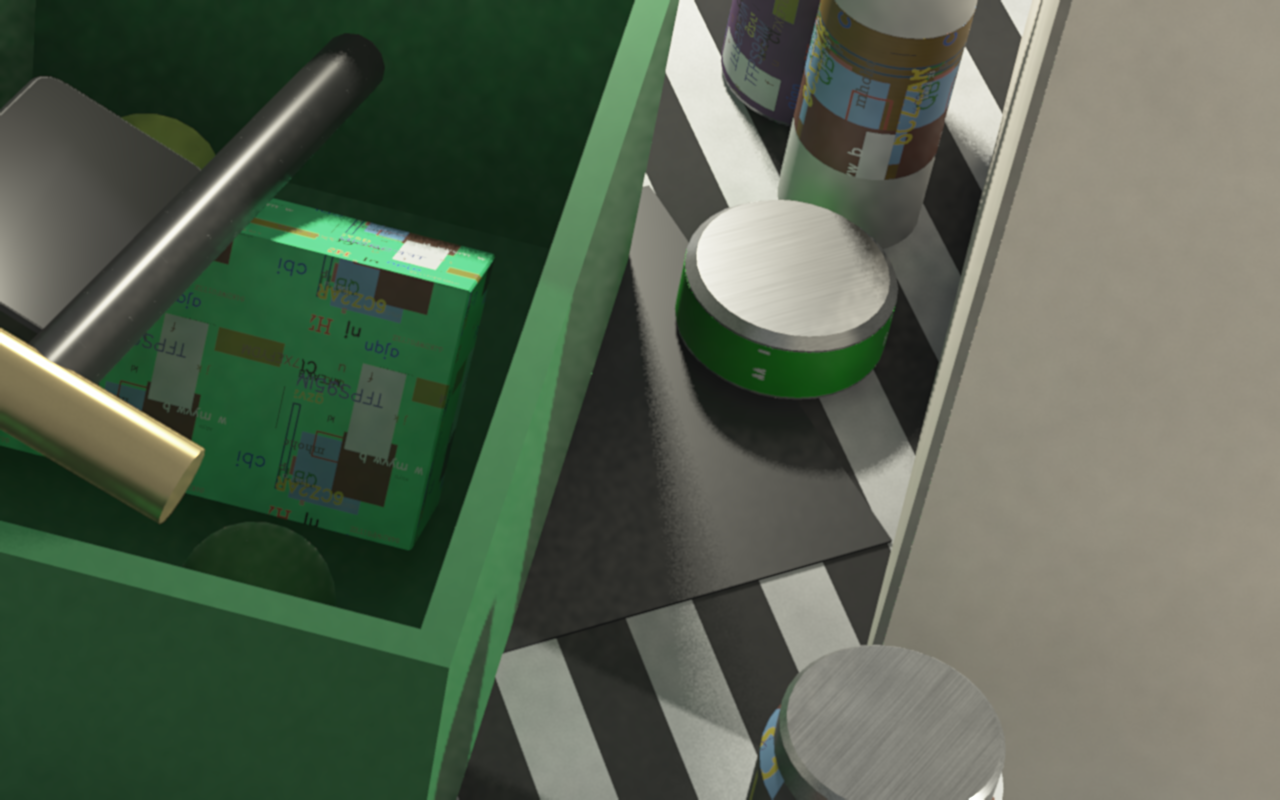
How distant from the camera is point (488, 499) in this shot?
3.870 feet

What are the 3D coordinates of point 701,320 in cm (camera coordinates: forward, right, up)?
(146.2, 2.4, 3.1)

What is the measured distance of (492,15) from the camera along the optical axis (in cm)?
143.2

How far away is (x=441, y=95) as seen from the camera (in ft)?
4.806

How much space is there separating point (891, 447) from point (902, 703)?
302mm

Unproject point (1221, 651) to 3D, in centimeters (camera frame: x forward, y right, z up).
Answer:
(125.3, 19.4, -8.4)

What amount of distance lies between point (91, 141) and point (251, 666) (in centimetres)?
25.9

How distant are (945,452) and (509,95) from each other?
31.2 centimetres

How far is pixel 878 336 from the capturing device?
146.8 centimetres

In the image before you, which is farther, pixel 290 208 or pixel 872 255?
pixel 872 255

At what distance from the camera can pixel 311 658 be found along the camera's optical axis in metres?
1.140

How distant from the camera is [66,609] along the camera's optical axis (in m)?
1.148

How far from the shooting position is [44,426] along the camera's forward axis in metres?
1.162

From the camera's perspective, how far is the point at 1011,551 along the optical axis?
4.078 ft

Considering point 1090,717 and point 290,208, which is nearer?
point 1090,717

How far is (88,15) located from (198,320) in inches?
7.81

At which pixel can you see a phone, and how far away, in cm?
(71, 197), 129.0 cm

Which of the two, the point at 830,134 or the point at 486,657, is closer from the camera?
the point at 486,657
